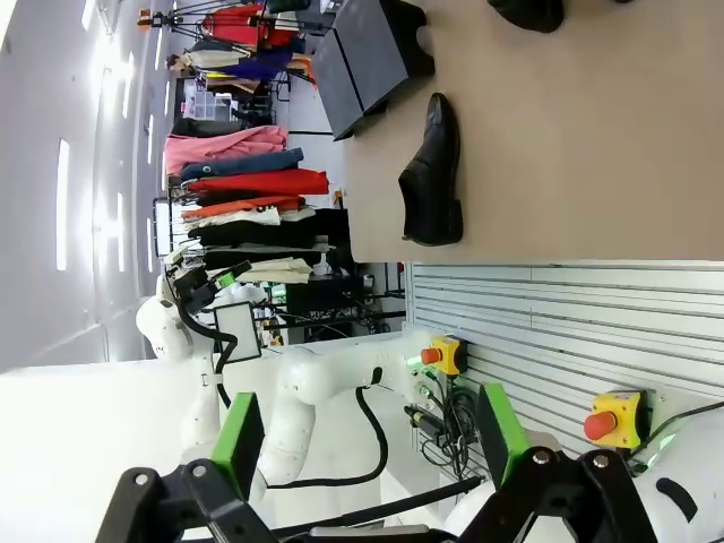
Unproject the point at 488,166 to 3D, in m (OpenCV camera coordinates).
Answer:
(0.198, -0.178, 0.620)

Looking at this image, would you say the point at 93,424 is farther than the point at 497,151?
Yes

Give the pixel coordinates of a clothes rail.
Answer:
[244,180]

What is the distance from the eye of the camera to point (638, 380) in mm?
513

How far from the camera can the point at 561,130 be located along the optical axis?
467 mm

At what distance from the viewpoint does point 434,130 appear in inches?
26.51

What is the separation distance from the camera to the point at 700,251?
0.310 metres

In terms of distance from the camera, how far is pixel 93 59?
3.245 meters

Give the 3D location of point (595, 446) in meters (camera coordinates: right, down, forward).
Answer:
(0.394, 0.284, 0.583)

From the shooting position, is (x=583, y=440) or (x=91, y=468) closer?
(x=583, y=440)

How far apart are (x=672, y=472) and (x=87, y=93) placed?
189.19 inches

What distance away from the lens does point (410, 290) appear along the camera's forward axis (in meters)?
1.201

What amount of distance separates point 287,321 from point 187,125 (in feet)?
5.877

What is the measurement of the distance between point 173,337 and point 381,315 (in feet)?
7.614

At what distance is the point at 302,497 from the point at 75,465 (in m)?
1.141

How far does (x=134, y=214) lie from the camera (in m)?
4.786

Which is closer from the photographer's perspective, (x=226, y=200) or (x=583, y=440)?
(x=583, y=440)

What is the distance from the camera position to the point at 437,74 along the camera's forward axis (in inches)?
27.92
